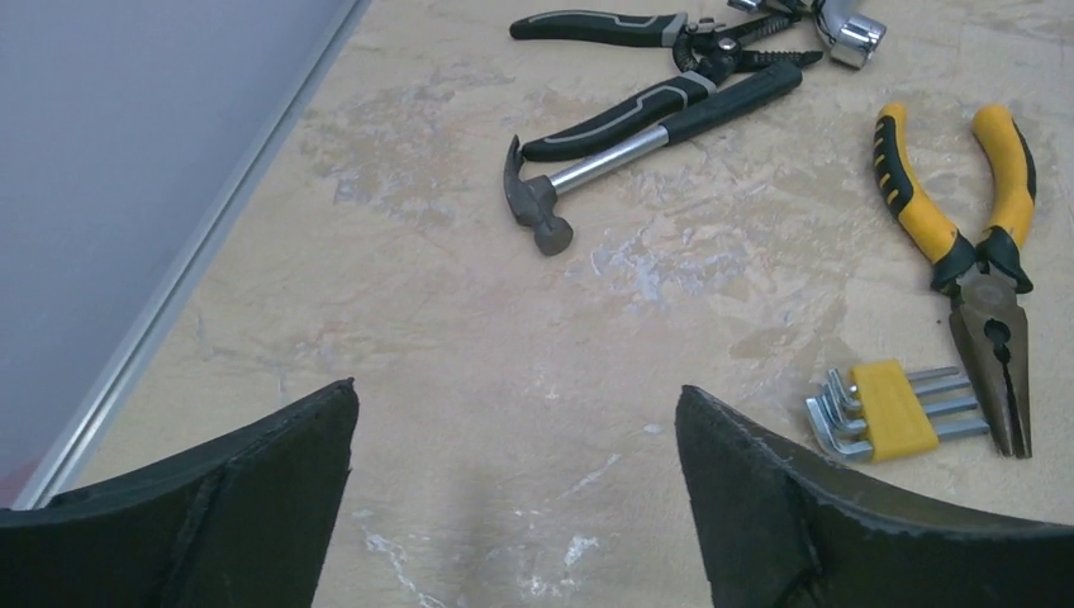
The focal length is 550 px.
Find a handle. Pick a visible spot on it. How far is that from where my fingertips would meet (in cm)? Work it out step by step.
Where the fingertips would meet: pixel (516, 398), depth ≈ 14.8 cm
Handle: pixel (590, 25), depth ≈ 32.1 cm
Ahead = object depth - fingertip depth = 32.1 - 14.8 = 17.3 cm
Right of the fingertips ≈ 3.5 cm
Down from the fingertips ≈ -19.2 cm
Total distance = √(ahead² + right² + down²) = √(17.3² + 3.5² + (-19.2)²) = 26.1 cm
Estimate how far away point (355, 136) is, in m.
0.31
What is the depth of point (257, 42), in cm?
36.5
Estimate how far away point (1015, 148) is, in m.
0.23
